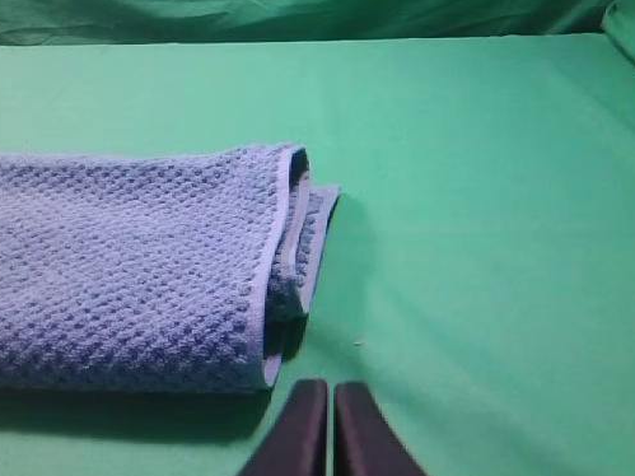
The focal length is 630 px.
Question: Estimate the camera's range to pixel (x=368, y=195). Answer in cm. Round it.
Answer: 43

Question: is pixel (x=182, y=64) further away than 30 cm from cam
(Y/N)
Answer: Y.

Question: Find the depth of pixel (x=491, y=127). Answer in cm. Round it.
Answer: 49

Question: Of the two, pixel (x=386, y=172) and pixel (x=130, y=17), which is closest to the camera?
Answer: pixel (x=386, y=172)

